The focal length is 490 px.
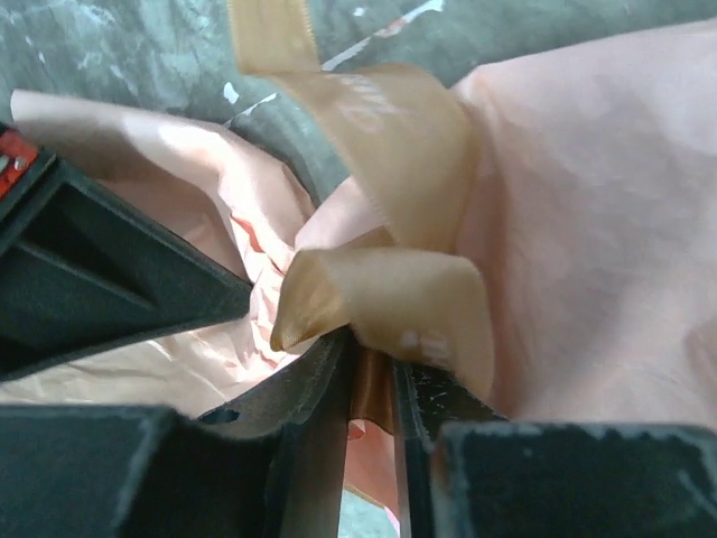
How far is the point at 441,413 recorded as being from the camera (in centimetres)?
7.7

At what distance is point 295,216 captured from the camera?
0.541ft

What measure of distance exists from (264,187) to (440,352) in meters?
0.08

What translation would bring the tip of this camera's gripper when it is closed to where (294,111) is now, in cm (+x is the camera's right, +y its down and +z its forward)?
(-2.7, -7.2, 1.7)

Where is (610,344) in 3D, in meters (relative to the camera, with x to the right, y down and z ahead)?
(0.069, 0.021, 0.126)

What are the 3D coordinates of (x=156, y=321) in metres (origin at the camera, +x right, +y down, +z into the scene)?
(-0.069, 0.018, 0.172)

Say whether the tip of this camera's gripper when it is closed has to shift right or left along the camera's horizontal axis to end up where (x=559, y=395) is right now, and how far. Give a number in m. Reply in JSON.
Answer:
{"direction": "right", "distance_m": 0.054}

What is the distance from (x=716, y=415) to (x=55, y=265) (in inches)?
7.23

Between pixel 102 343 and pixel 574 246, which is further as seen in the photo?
pixel 102 343

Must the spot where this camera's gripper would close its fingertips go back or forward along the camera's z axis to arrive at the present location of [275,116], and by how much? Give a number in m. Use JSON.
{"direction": "forward", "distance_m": 0.022}

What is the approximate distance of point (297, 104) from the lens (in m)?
0.17

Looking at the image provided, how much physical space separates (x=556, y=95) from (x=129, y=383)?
0.18 m

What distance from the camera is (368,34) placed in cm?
14.3

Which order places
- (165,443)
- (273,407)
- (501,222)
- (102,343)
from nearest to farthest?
(165,443) < (273,407) < (501,222) < (102,343)

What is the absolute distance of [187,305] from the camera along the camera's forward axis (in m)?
0.18

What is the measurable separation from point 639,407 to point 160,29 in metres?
0.21

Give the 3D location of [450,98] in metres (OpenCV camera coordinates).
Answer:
(0.025, -0.045, 0.127)

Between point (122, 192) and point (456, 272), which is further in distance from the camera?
point (122, 192)

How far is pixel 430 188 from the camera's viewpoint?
11.9 cm

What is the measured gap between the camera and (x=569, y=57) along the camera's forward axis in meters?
0.11

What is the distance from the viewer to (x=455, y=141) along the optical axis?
123 mm

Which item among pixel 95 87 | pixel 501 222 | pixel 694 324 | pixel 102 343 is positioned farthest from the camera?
pixel 95 87

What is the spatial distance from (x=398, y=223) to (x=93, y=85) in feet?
0.59

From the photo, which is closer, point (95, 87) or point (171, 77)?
point (171, 77)

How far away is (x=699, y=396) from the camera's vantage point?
11.5 cm

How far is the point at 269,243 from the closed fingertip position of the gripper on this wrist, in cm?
4.7

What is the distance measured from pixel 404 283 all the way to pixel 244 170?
77 millimetres
